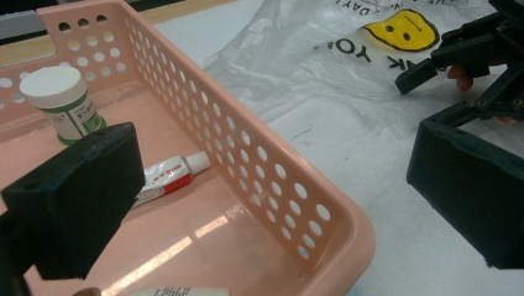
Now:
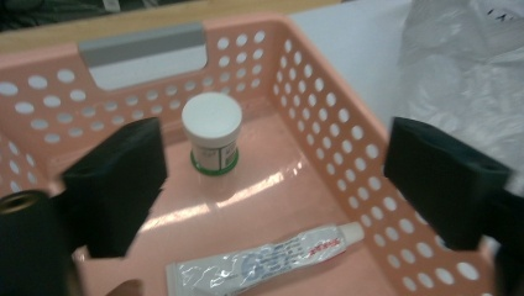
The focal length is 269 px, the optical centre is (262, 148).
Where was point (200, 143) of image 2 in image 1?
[40, 104]
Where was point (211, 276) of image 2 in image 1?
hidden
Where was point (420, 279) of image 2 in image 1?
[243, 173]
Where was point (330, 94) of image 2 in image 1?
[154, 46]
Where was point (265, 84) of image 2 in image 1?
[131, 67]
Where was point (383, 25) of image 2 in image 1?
[256, 15]
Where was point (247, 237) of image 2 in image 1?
hidden
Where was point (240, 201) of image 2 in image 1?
hidden
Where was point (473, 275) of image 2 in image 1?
[249, 139]
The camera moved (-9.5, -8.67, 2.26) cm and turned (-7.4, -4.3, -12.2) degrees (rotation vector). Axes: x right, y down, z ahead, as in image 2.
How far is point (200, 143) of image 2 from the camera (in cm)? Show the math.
Same point in image 1: (40, 104)
Lens distortion: small
With the camera's turn undone = (40, 104) rotated by (7.4, 4.3, 12.2) degrees = (81, 27)
Parallax in x = 81 - 200 = -119 px
Pixels from centre = 81 - 262 = -181 px
Depth = (focal length * move right - pixels from centre * move ahead) / parallax = (269 * (-9.5) - (-181) * 2.26) / (-119) = (-2555.5 - (-409.06)) / (-119) = -2146.44 / (-119) = 18.0 cm
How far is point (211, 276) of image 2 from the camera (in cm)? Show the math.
Same point in image 1: hidden, so can't triangulate
Depth ~ 16.7 cm
